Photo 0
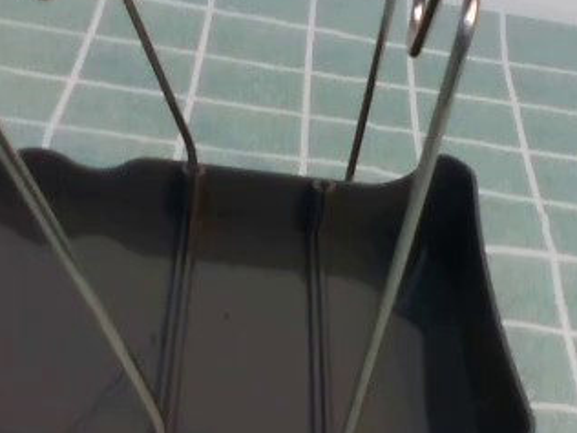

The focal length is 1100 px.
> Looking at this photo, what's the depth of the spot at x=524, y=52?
56.9 cm
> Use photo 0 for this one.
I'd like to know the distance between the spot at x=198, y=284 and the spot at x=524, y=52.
26.2 cm
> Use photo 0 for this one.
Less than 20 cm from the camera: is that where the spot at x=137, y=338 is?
no
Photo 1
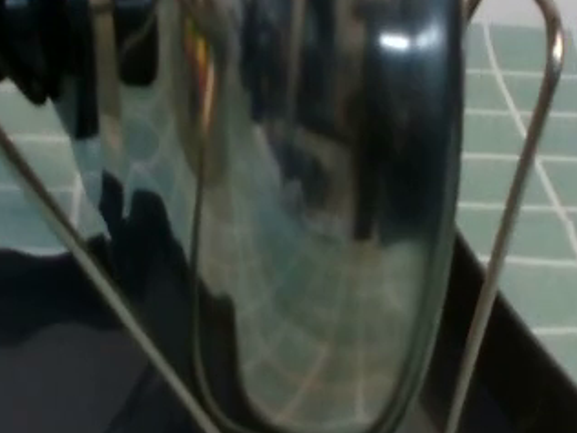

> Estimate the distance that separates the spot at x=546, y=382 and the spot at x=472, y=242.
10.9 cm
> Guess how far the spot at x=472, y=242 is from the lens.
44.9 cm
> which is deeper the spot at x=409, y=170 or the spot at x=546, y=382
the spot at x=546, y=382
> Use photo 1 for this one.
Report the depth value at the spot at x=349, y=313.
21.5 cm
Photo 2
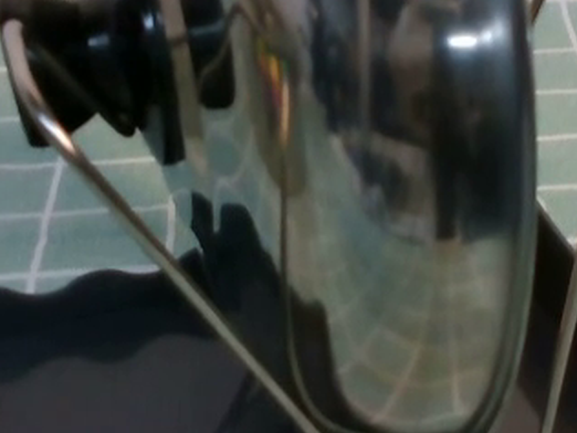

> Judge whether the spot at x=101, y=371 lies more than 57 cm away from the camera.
no
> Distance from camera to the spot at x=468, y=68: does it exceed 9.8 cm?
yes
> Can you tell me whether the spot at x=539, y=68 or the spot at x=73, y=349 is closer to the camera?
the spot at x=73, y=349
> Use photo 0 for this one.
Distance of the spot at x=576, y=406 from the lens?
36.9 cm
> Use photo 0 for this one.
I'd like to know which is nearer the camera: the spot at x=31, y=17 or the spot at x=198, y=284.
the spot at x=198, y=284
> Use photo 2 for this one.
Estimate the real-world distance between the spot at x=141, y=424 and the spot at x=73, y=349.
4.5 cm
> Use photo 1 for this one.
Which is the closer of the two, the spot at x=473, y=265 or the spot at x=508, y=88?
the spot at x=473, y=265
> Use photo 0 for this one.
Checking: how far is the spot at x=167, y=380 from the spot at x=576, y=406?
13.8 cm
